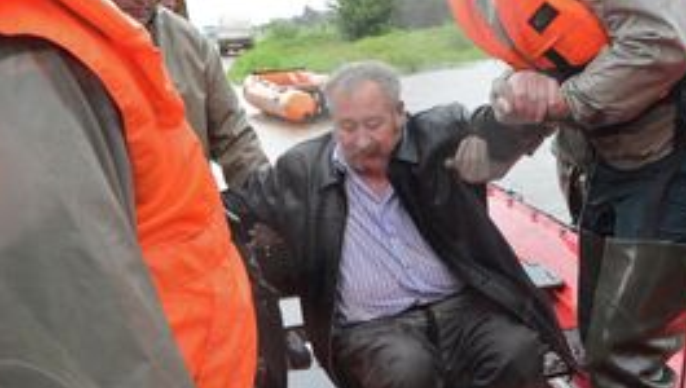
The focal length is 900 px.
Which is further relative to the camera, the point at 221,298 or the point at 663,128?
the point at 663,128

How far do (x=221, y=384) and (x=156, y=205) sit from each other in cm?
24

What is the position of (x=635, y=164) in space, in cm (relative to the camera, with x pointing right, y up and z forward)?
(81, 8, 241)

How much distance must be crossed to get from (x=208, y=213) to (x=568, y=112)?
4.77 feet

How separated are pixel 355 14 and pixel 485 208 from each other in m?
44.6

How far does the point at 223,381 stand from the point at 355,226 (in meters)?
2.03

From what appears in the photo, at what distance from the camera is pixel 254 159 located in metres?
3.79

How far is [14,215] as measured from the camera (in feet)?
2.94

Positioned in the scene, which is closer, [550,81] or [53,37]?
[53,37]

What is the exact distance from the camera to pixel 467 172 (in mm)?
2969

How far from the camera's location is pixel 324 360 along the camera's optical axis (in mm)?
3228

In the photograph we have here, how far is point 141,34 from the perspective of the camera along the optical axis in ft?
3.44

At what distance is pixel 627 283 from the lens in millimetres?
2357

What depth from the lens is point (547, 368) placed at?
3046 millimetres

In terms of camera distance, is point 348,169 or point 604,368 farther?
point 348,169

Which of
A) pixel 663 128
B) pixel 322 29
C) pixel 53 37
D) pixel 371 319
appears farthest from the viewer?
pixel 322 29

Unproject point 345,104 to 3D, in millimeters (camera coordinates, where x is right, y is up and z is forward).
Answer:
(17, 308, 3132)

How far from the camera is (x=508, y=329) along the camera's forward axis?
9.87 feet

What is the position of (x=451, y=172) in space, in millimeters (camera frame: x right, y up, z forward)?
(377, 75, 3085)

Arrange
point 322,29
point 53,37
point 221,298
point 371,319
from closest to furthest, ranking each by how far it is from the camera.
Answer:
1. point 53,37
2. point 221,298
3. point 371,319
4. point 322,29

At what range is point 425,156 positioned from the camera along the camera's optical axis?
3086 millimetres

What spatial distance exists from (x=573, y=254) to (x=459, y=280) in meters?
1.07

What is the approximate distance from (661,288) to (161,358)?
1706mm
